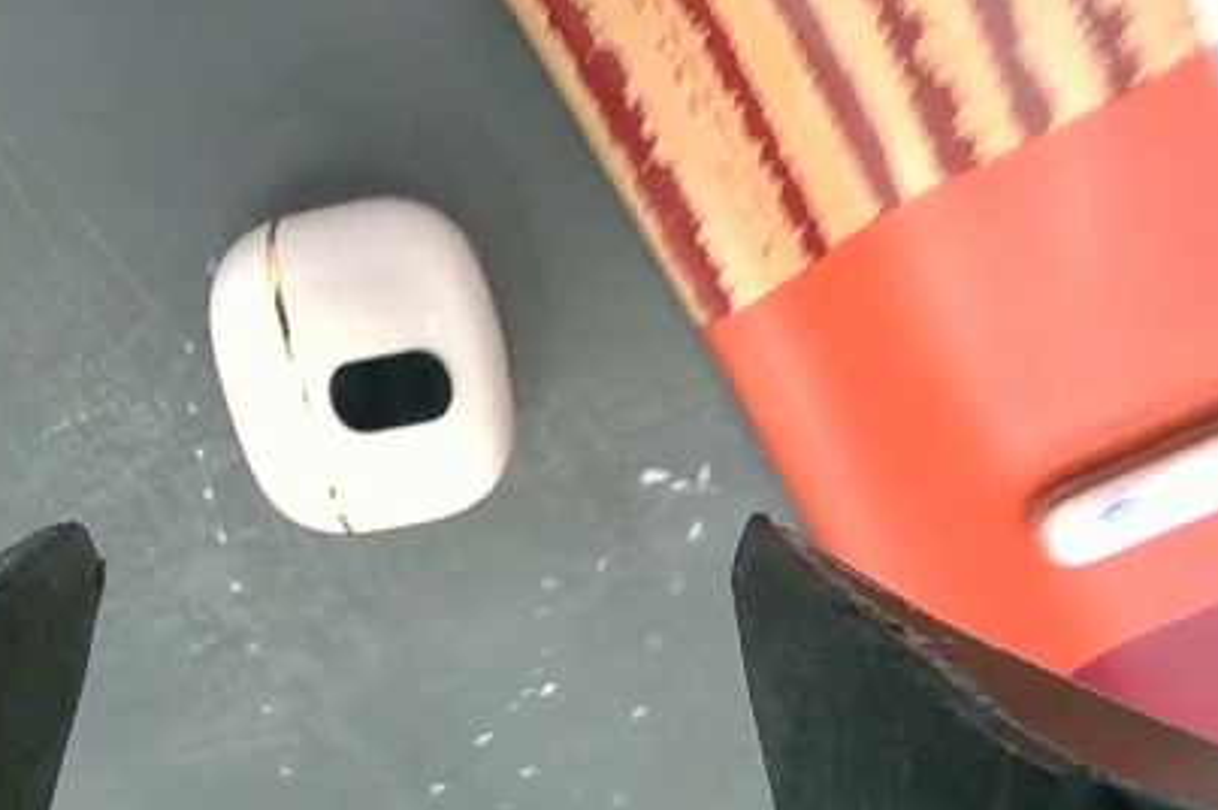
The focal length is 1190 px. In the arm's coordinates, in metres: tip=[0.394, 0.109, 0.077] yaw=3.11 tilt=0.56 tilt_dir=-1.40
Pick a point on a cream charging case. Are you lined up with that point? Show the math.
Cream charging case: pixel (355, 318)
Spot straight below the gripper: (448, 439)
Error right in the picture ~ -0.015 m
Error up in the picture ~ 0.019 m
Picture right, in the arm's axes = (cos(yaw), sin(yaw)) = (cos(3.11), sin(3.11)) = (-1.000, 0.032)
Picture up, in the arm's axes = (-sin(yaw), cos(yaw)) = (-0.032, -1.000)
Move = error right * picture right + error up * picture up = -0.015 * (-1.000, 0.032) + 0.019 * (-0.032, -1.000) = (0.014, -0.019) m
Target = tip + move = (0.394, 0.109) + (0.014, -0.019) = (0.408, 0.090) m
Length of the move = sqrt(0.014**2 + (-0.019)**2) = 0.024 m
Lined up (within 0.02 m)? 0.024 >= 0.02, so no
